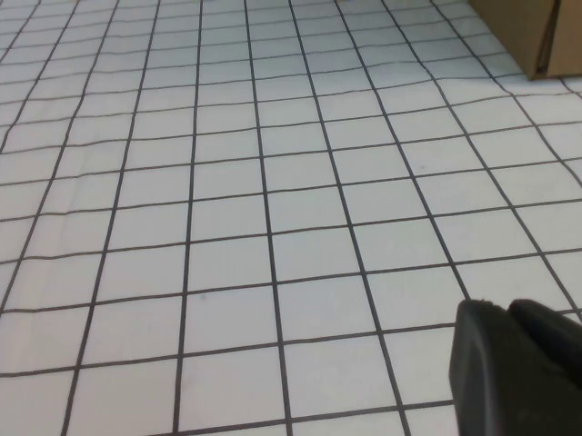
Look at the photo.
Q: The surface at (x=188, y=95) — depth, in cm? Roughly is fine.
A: About 45 cm.
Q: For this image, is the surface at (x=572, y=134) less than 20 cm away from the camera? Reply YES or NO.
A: NO
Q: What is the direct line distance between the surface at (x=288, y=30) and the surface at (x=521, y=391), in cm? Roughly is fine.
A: It's about 51 cm.
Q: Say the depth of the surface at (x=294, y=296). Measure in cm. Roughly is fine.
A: Roughly 29 cm from the viewpoint.
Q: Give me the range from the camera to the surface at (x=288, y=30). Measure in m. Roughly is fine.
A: 0.54 m.
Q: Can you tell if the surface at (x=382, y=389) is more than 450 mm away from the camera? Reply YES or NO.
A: NO
